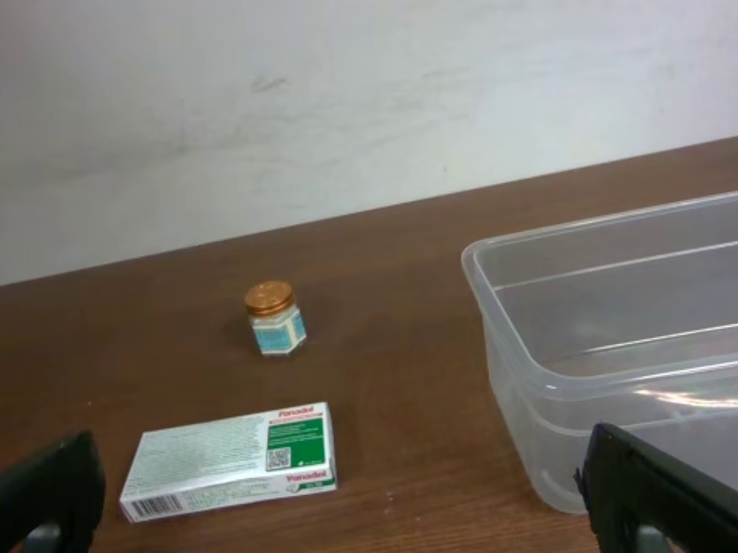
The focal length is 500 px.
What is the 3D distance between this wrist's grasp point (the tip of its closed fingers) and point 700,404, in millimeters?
167

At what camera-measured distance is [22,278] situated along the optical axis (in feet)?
2.097

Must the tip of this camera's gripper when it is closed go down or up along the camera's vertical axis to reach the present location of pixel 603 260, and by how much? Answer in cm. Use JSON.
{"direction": "up", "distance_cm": 4.4}

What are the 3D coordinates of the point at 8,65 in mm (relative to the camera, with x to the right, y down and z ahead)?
(-393, -230, 522)

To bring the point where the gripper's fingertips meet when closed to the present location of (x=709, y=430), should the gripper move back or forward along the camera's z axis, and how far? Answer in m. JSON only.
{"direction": "forward", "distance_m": 0.105}

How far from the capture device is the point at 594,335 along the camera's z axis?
13.34 inches

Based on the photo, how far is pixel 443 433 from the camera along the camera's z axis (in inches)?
12.39

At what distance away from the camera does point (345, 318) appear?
0.439m

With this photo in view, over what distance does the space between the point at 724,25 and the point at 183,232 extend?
2.215 ft

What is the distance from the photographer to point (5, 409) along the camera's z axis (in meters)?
0.405

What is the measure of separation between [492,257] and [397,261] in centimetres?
22.9

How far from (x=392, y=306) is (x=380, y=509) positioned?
7.75 inches

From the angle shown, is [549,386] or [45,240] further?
[45,240]

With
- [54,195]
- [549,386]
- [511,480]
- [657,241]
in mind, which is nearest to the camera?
[549,386]

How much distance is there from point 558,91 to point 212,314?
46.3 centimetres

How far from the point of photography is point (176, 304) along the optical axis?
1.665ft

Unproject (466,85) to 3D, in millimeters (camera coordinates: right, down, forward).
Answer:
(111, -219, 576)

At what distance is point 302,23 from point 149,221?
0.988 feet

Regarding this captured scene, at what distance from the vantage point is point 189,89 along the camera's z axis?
0.551 meters

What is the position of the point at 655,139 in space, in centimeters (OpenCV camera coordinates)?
(35.2, -17.0, 62.7)

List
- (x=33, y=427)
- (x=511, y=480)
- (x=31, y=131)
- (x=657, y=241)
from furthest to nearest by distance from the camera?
(x=31, y=131), (x=33, y=427), (x=657, y=241), (x=511, y=480)

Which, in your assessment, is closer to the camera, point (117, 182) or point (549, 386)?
point (549, 386)

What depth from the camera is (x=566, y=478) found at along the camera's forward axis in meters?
0.233

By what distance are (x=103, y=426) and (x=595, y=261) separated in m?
0.365

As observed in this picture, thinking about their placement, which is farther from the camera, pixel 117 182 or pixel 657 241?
pixel 117 182

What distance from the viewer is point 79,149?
1.869 feet

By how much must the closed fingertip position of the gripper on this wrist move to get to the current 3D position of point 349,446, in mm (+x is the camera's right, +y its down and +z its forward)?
(-7, 74, 222)
